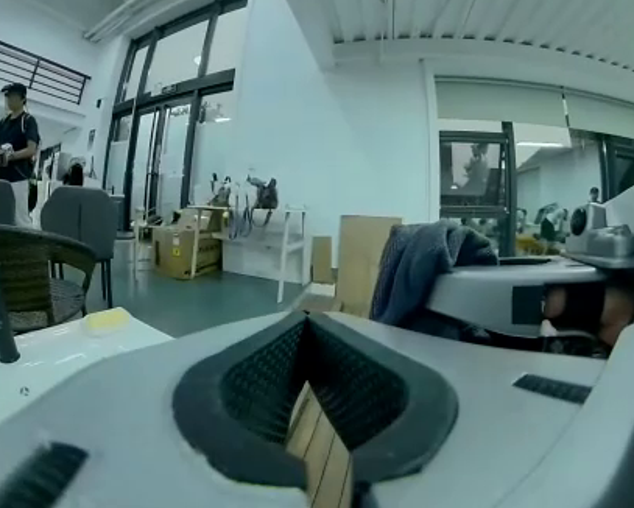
the depth at point x=323, y=226 in meters? Return JSON.
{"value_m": 2.43}
Who's closer to the camera, point x=215, y=312 or point x=175, y=144? Return JSON.
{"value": "point x=215, y=312"}
Depth of point x=351, y=42 from the viewer in meters? Return JSON.
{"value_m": 1.86}
If you measured from the camera, would point x=270, y=21 or point x=125, y=25 be closer? Return JSON.
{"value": "point x=270, y=21"}
